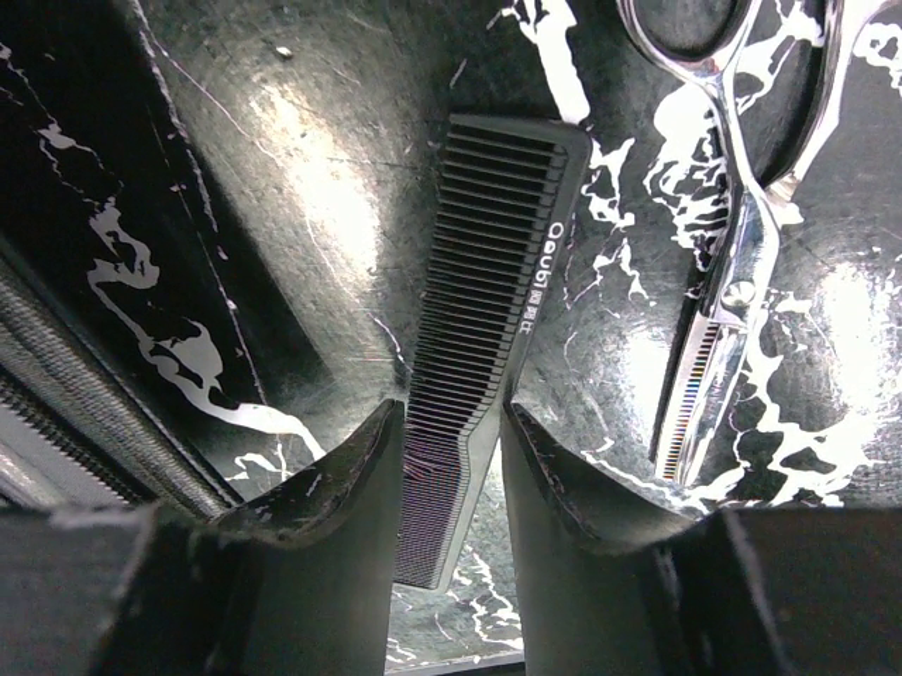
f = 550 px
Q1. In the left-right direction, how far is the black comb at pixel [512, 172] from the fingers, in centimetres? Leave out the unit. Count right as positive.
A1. 1.3

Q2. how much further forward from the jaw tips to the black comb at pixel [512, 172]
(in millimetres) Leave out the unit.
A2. 19

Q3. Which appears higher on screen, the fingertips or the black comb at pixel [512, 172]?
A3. the black comb at pixel [512, 172]

